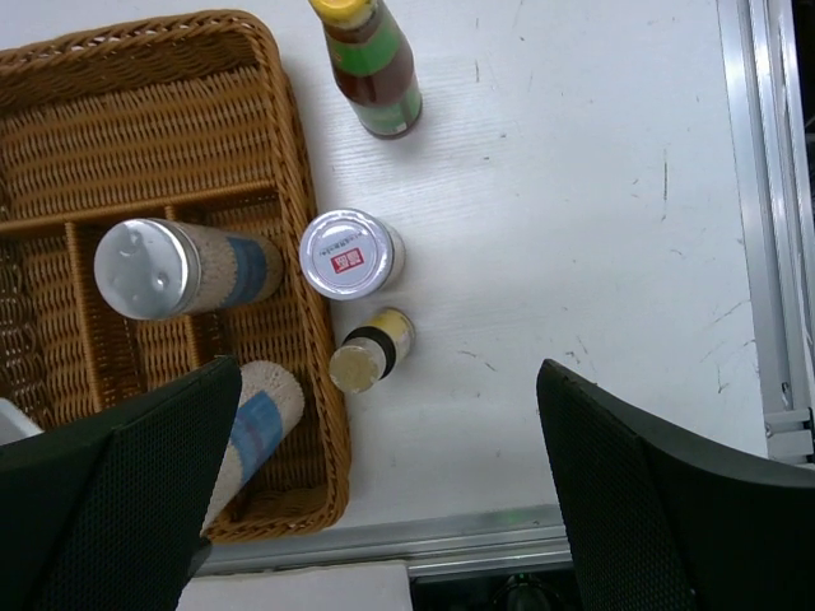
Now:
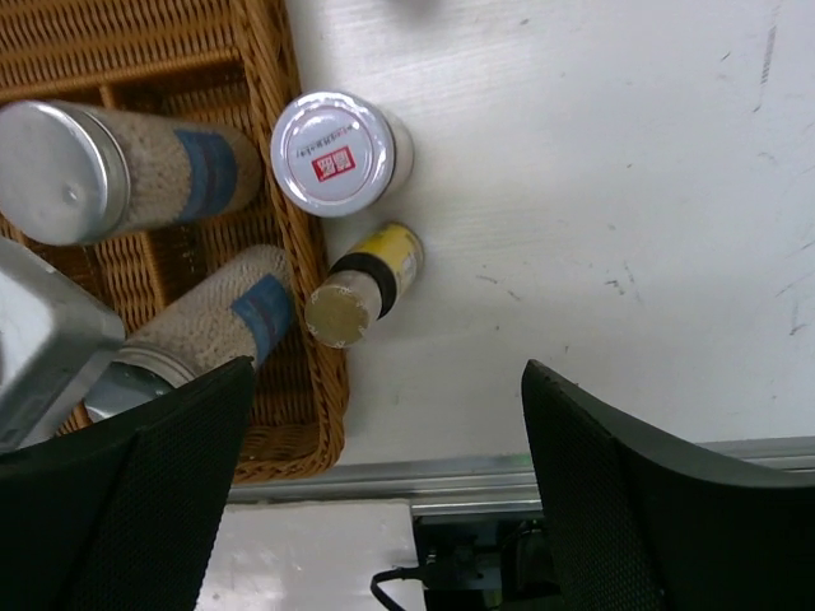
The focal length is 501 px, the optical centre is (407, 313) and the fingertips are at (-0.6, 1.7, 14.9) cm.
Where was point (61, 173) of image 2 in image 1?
[153, 267]
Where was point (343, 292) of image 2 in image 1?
[358, 350]
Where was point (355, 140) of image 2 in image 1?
[364, 243]
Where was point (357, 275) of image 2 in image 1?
[367, 340]
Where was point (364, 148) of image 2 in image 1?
[371, 248]
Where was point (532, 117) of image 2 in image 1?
[497, 226]
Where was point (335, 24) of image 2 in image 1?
[344, 160]
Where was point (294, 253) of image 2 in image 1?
[311, 332]
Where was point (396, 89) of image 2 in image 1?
[391, 206]
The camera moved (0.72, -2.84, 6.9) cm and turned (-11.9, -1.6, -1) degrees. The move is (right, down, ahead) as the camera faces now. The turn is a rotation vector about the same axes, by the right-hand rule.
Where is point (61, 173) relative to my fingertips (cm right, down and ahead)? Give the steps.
Match in image 1: (153, 267)
Lens distortion: small
Corrected for the turn = (153, 267) rotated by (11.9, 1.6, 1) degrees = (162, 155)
Parallax in x = 162 − 61 = 101 px
Pixels from centre = 162 − 407 = -245 px
Depth = (focal length × move right − pixels from centre × move ahead) ÷ parallax = (501 × 0.72 − (-245) × 6.9) ÷ 101 = (360.72 − (-1690.5)) ÷ 101 = 2051.22 ÷ 101 = 20.3 cm
Right of the camera ≈ -14.3 cm
Down from the camera ≈ -5.7 cm
Offset = (right, down, depth) − fingertips = (-14.3, -5.7, 20.3) − (-0.6, 1.7, 14.9) = (-13.7, -7.4, 5.4) cm
Between the fingers? no
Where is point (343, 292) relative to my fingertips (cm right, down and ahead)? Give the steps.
Match in image 1: (358, 350)
Lens distortion: small
Corrected for the turn = (358, 350) rotated by (11.9, 1.6, 1) degrees = (372, 245)
Parallax in y = 245 − 292 = -47 px
Pixels from centre = 245 − 313 = -68 px
Depth = (focal length × move down − pixels from centre × move ahead) ÷ parallax = (501 × (-2.84) − (-68) × 6.9) ÷ (-47) = (-1422.84 − (-469.2)) ÷ (-47) = -953.64 ÷ (-47) = 20.3 cm
Right of the camera = (x − centre x) × depth ÷ focal length = (343 − 407) × 20.3 ÷ 501 = -2.6 cm
Down from the camera = (y − centre y) × depth ÷ focal length = (292 − 313) × 20.3 ÷ 501 = -0.9 cm
Offset = (right, down, depth) − fingertips = (-2.6, -0.9, 20.3) − (-0.6, 1.7, 14.9) = (-2.0, -2.6, 5.4) cm
Between the fingers? no
